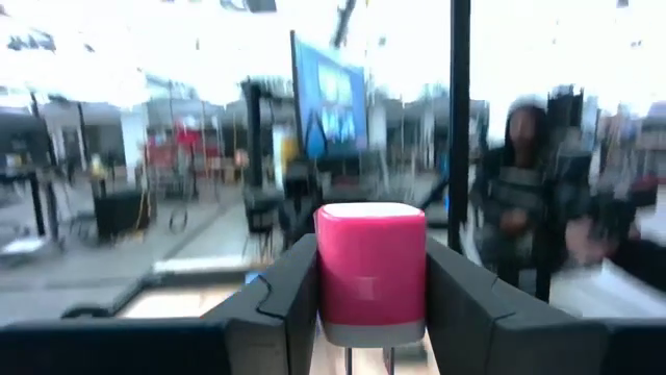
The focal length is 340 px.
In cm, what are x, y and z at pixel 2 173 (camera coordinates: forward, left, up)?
(293.8, 293.5, 15.0)

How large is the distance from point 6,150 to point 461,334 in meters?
4.155

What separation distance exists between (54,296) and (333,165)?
7.790 feet

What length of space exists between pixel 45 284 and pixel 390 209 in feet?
11.092

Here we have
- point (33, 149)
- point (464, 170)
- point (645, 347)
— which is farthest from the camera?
point (33, 149)

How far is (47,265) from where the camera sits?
290.8 centimetres

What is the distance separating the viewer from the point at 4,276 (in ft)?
8.864

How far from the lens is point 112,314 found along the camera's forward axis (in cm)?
63.1

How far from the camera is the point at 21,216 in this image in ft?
11.350

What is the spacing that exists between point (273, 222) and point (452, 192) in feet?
1.358

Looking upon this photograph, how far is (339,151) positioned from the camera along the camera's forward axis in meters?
1.333

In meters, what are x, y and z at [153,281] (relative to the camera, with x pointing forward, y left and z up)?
(0.769, 0.419, -0.210)

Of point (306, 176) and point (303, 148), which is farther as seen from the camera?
point (303, 148)

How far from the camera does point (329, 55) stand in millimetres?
1249

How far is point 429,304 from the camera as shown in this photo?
0.089 metres

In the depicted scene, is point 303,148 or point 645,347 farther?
point 303,148

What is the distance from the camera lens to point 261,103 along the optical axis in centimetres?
114.8
